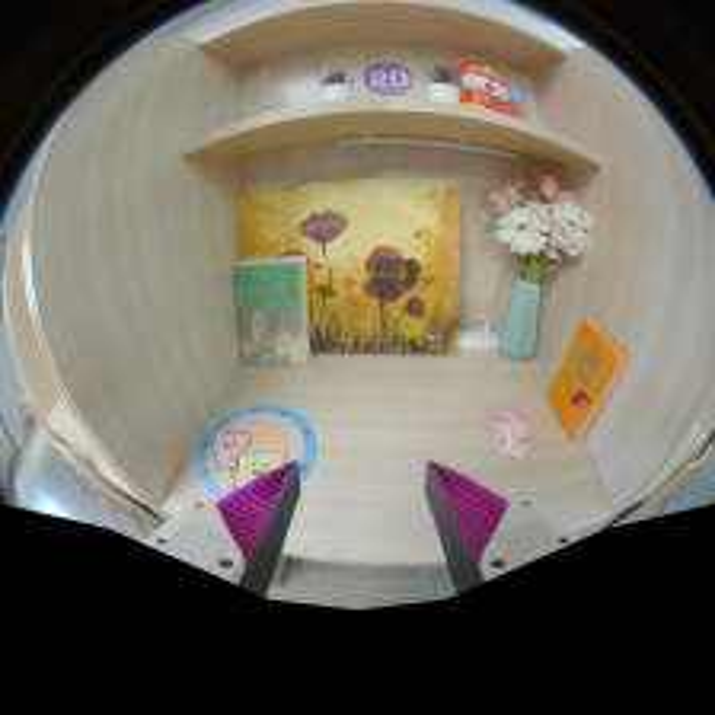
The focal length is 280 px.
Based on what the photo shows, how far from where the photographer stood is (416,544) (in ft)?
0.949

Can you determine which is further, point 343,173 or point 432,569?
point 432,569

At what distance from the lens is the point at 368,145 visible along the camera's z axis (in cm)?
48.4

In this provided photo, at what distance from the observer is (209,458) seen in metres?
0.412

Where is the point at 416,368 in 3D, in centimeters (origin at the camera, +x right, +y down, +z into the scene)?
(12.7, 2.6, 60.1)

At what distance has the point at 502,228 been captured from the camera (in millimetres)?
441

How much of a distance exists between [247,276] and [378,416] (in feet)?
1.344

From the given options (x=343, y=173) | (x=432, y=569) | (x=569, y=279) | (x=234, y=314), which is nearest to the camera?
(x=569, y=279)

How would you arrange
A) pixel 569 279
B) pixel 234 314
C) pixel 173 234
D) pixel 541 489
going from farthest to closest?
pixel 234 314, pixel 569 279, pixel 173 234, pixel 541 489

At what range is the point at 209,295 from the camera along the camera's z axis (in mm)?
493

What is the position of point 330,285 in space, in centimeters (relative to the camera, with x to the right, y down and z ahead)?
(-6.1, -15.5, 59.8)

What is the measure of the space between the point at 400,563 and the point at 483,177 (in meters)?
0.737

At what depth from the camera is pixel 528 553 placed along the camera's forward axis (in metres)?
0.058

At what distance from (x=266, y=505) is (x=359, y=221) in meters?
0.556

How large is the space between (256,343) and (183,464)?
0.328 metres

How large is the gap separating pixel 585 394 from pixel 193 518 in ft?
1.757

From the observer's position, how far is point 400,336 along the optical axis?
621 mm

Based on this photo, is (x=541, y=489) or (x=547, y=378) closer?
(x=541, y=489)

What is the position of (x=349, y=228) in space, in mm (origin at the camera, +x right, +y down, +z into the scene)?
(-18, -270, 545)

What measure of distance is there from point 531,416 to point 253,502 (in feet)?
1.705

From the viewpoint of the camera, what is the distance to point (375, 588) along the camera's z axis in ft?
2.485

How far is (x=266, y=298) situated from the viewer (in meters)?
0.583
